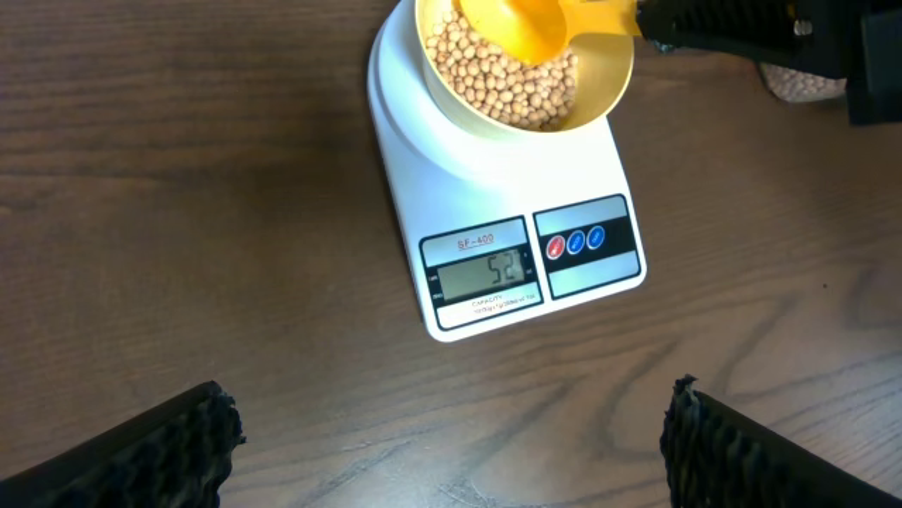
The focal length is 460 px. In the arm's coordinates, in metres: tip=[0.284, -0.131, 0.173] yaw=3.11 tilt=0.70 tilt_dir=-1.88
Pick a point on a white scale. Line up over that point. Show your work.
White scale: pixel (417, 198)
Spot straight below the gripper: (380, 376)
Gap right in the image: about 0.015 m
Gap up in the image: about 0.101 m
Image right, in the arm's axes = (cos(yaw), sin(yaw)) = (cos(3.11), sin(3.11)) = (-1.000, 0.032)
Image up, in the arm's axes = (-sin(yaw), cos(yaw)) = (-0.032, -1.000)
Move = gap right * image right + gap up * image up = 0.015 * (-1.000, 0.032) + 0.101 * (-0.032, -1.000) = (-0.018, -0.101) m
New position = tip + move = (0.284, -0.131) + (-0.018, -0.101) = (0.266, -0.232) m
Distance to move = sqrt((-0.018)^2 + (-0.101)^2) = 0.103 m
Lined up before moving (within 0.02 m)? 0.103 >= 0.02, so no
